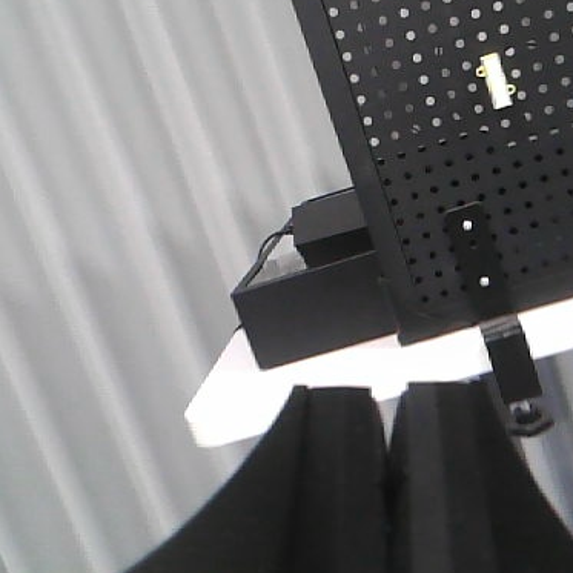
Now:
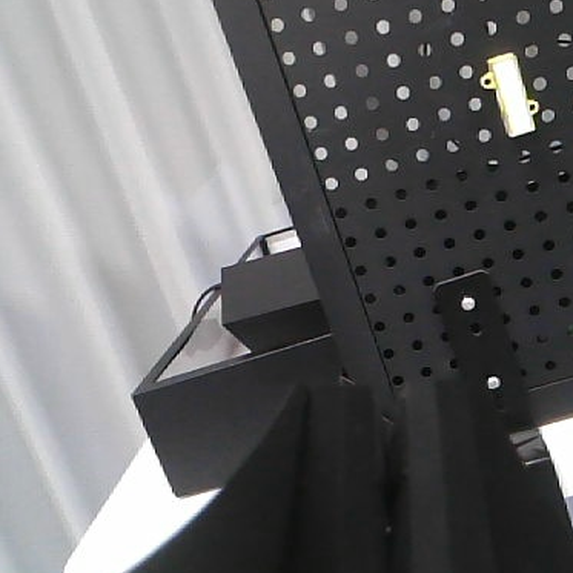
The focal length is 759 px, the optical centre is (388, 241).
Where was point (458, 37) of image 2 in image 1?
[460, 42]
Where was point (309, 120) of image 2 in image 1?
[360, 98]
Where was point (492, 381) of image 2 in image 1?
[483, 280]
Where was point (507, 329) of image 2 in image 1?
[494, 244]
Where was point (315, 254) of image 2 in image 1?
[363, 191]
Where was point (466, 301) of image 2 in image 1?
[466, 224]
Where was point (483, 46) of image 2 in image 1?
[477, 48]
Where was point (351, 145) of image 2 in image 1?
[388, 115]
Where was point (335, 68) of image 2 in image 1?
[378, 63]
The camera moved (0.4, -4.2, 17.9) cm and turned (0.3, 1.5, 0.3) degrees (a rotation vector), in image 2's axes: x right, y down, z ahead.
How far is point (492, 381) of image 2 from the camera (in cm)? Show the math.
In image 1: (483, 280)
Lens distortion: small
Without the rotation = (483, 280) rotated by (-0.3, -1.5, -0.3) degrees = (463, 283)
Disparity in y = 283 - 381 = -98 px
Pixels from centre = 283 - 241 = 42 px
Depth = (focal length × move down - pixels from centre × move ahead) / disparity = (759 × (-4.2) - 42 × 17.9) / (-98) = (-3187.8 - 751.8) / (-98) = -3939.6 / (-98) = 40.2 cm
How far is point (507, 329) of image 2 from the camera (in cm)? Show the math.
In image 1: (494, 244)
Lens distortion: small
Without the rotation = (494, 244) rotated by (-0.3, -1.5, -0.3) degrees = (474, 247)
Disparity in y = 247 - 329 = -82 px
Pixels from centre = 247 - 241 = 6 px
Depth = (focal length × move down - pixels from centre × move ahead) / disparity = (759 × (-4.2) - 6 × 17.9) / (-82) = (-3187.8 - 107.4) / (-82) = -3295.2 / (-82) = 40.2 cm
